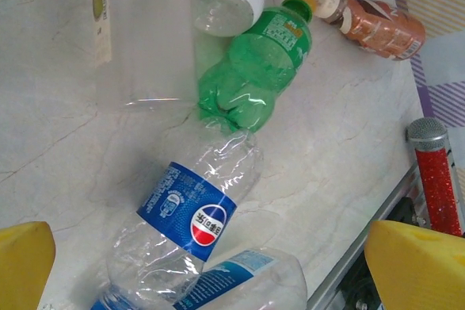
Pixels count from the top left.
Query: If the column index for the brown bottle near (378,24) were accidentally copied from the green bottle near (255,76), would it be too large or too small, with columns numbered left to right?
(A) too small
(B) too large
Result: A
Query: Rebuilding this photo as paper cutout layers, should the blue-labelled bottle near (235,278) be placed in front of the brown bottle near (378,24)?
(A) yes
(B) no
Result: A
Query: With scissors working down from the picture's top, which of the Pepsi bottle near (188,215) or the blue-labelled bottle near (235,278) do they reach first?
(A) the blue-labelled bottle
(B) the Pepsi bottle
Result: B
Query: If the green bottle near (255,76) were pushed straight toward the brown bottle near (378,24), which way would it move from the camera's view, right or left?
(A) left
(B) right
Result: B
